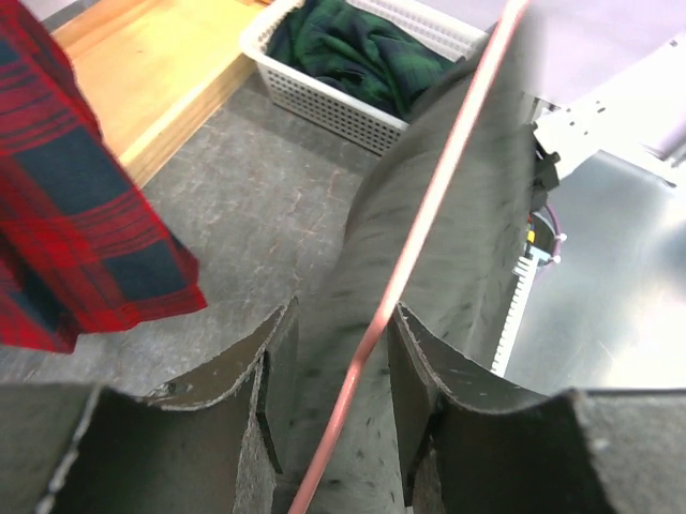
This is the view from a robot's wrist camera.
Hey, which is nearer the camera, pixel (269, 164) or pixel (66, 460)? Pixel (66, 460)
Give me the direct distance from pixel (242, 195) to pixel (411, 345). Around 49.9cm
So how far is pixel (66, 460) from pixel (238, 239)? Around 51.0cm
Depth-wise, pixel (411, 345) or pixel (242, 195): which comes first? Pixel (411, 345)
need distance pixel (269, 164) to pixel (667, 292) Around 58.7cm
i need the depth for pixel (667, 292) Around 58.3cm
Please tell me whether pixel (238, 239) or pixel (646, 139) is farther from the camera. Pixel (646, 139)
